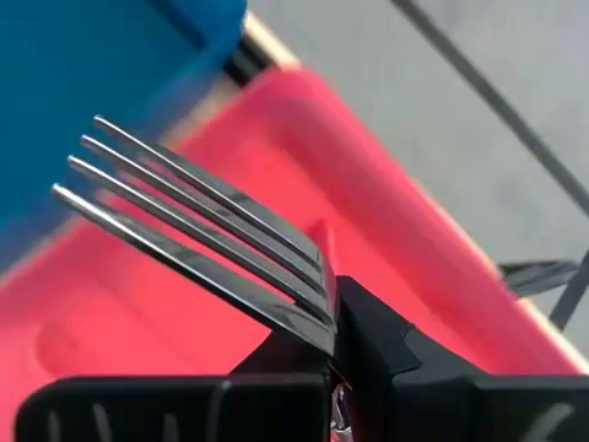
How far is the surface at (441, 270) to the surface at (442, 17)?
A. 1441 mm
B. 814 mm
A.

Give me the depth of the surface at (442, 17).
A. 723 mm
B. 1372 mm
B.

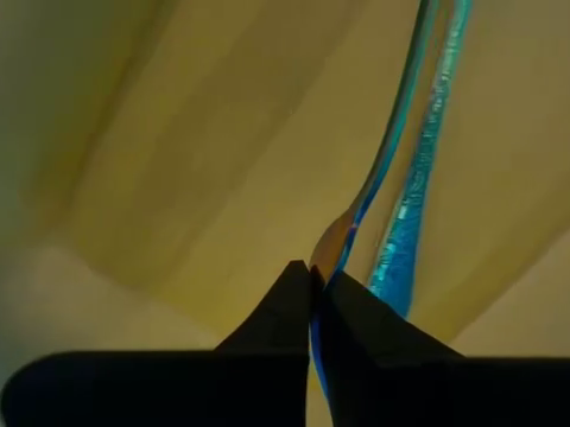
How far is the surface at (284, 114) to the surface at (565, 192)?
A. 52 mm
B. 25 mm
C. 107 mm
C.

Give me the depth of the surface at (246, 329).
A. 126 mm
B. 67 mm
B.

